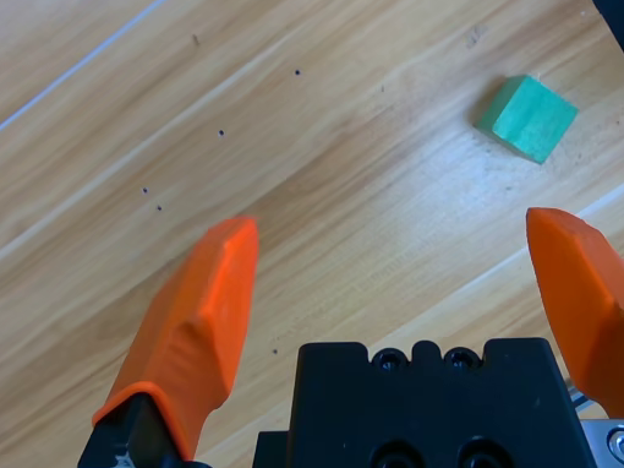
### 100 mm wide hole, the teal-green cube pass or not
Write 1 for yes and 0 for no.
1

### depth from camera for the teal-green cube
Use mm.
293

